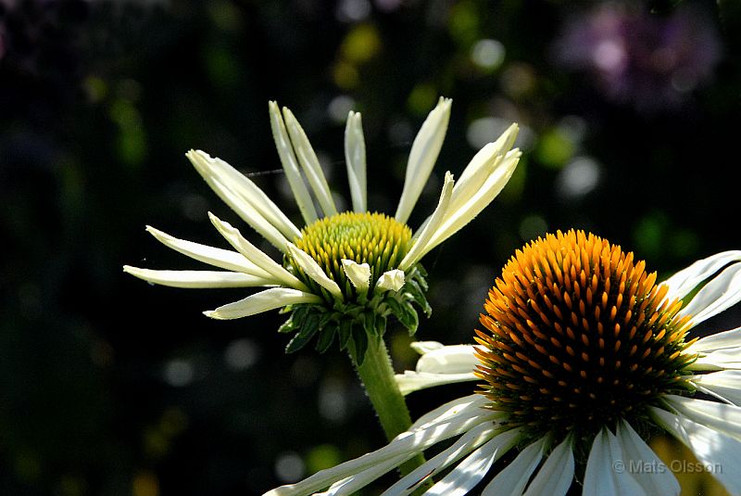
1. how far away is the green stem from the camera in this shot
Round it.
Around 23 cm.
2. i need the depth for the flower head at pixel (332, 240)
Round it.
Around 25 cm.
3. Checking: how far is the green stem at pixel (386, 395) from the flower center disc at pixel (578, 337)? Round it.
Around 3 cm.
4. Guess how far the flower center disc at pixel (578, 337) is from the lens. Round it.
Around 24 cm.
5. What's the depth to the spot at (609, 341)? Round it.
Around 23 cm.
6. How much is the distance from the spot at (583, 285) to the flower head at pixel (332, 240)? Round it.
Around 4 cm.
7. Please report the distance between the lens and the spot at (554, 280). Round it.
Around 24 cm.
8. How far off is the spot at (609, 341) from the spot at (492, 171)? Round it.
Around 3 cm.
